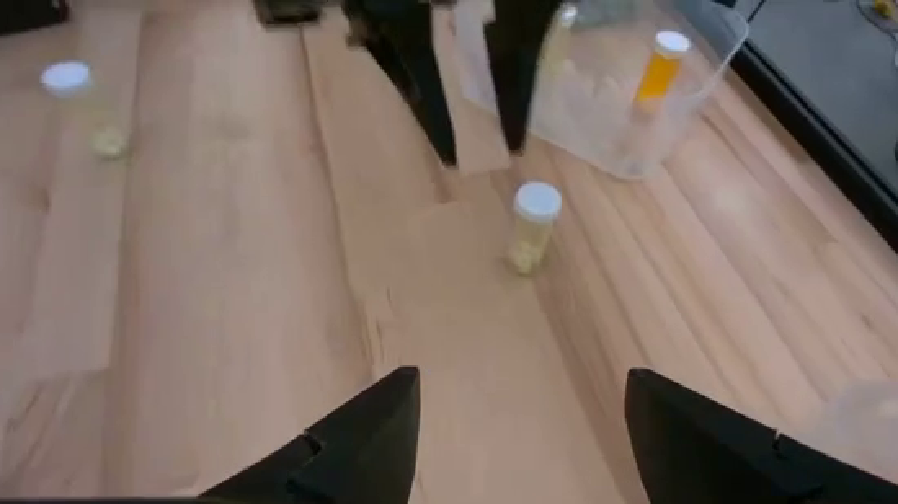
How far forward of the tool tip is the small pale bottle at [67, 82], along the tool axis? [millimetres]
263 millimetres

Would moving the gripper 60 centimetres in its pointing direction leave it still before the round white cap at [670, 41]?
no

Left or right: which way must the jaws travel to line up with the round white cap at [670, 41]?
right

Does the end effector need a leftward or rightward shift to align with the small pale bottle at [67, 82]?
left

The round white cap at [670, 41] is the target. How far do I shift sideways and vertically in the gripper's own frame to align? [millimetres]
right by 132 millimetres and up by 98 millimetres

